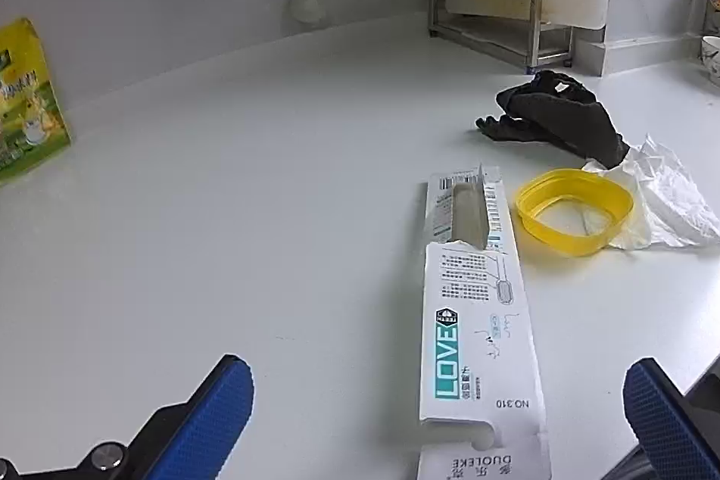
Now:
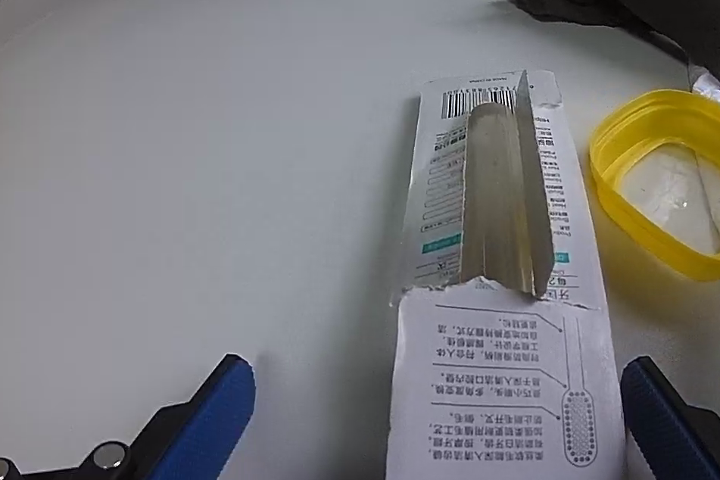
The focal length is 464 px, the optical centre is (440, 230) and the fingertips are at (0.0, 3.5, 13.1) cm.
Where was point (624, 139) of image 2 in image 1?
[537, 196]
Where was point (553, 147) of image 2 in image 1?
[494, 200]
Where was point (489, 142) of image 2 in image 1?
[463, 204]
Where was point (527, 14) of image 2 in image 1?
[488, 137]
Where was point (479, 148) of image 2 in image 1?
[458, 207]
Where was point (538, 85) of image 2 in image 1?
[490, 172]
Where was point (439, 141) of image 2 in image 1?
[439, 199]
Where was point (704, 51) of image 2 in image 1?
[592, 148]
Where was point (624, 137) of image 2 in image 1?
[537, 194]
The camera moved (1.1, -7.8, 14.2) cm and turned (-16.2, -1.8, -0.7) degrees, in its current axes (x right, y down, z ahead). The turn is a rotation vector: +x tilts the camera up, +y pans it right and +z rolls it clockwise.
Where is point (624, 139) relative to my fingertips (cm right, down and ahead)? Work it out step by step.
In image 1: (537, 196)
Lens distortion: noticeable, but triangulation still works here
Corrected for the turn = (537, 196) rotated by (16.2, 1.8, 0.7) degrees = (560, 58)
Parallax in y = 58 - 139 = -81 px
Pixels from centre = 58 - 230 = -172 px
Depth = (focal length × move down - pixels from centre × move ahead) / parallax = (464 × (-7.8) - (-172) × 14.2) / (-81) = (-3619.2 - (-2442.4)) / (-81) = -1176.8 / (-81) = 14.5 cm
Right of the camera ≈ 6.2 cm
Down from the camera ≈ -3.1 cm
From the fingertips = (right, down, depth) - fingertips = (6.2, -3.1, 14.5) - (0.0, 3.5, 13.1) = (6.2, -6.6, 1.4) cm
Would the fingertips close on that exact spot? no
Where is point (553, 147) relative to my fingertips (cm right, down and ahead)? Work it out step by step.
In image 1: (494, 200)
Lens distortion: small
Corrected for the turn = (494, 200) rotated by (16.2, 1.8, 0.7) degrees = (514, 62)
Parallax in y = 62 - 147 = -85 px
Pixels from centre = 62 - 230 = -168 px
Depth = (focal length × move down - pixels from centre × move ahead) / parallax = (464 × (-7.8) - (-168) × 14.2) / (-85) = (-3619.2 - (-2385.6)) / (-85) = -1233.6 / (-85) = 14.5 cm
Right of the camera = (x - centre x) × depth / focal length = (553 - 440) × 14.5 / 464 = 3.5 cm
Down from the camera = (y - centre y) × depth / focal length = (147 - 230) × 14.5 / 464 = -2.6 cm
From the fingertips = (right, down, depth) - fingertips = (3.5, -2.6, 14.5) - (0.0, 3.5, 13.1) = (3.5, -6.1, 1.4) cm
Would the fingertips close on that exact spot? no
